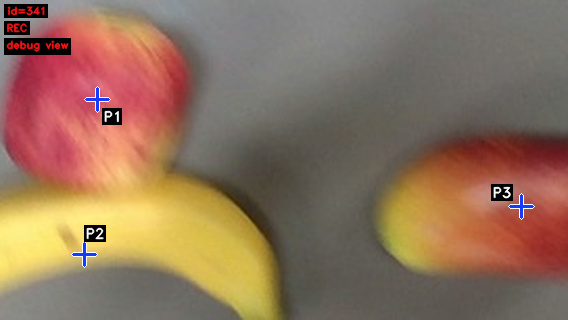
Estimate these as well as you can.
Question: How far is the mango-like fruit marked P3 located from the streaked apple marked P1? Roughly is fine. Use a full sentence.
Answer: The Euclidean distance from the mango-like fruit marked P3 to the streaked apple marked P1 measures 7 inches.

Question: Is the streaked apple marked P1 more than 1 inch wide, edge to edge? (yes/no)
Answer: Yes

